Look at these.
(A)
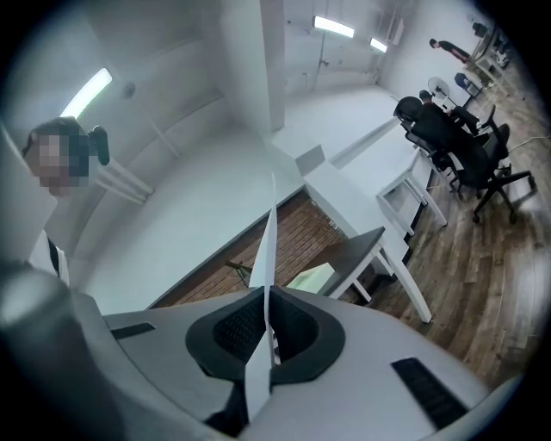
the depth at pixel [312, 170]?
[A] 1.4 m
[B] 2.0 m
A
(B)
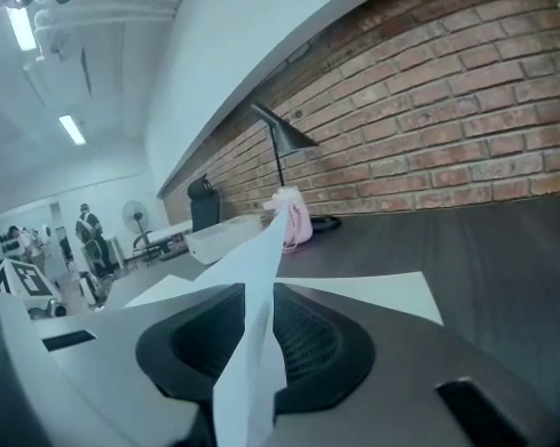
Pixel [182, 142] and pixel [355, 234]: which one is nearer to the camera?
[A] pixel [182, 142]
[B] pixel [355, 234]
B
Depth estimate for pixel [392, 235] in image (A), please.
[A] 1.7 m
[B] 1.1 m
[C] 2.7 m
B
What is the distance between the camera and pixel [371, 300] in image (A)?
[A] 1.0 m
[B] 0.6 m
A
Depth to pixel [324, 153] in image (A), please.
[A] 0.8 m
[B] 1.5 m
B
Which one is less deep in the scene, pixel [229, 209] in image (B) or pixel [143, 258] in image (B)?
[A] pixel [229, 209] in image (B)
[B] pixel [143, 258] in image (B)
A
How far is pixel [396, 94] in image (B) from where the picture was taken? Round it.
0.4 m.
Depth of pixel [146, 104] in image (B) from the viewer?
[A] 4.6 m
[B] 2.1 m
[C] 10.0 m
B
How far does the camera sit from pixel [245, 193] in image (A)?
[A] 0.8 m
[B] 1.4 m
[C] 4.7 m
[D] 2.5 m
B
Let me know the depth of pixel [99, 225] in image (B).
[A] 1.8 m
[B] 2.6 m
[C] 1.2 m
B
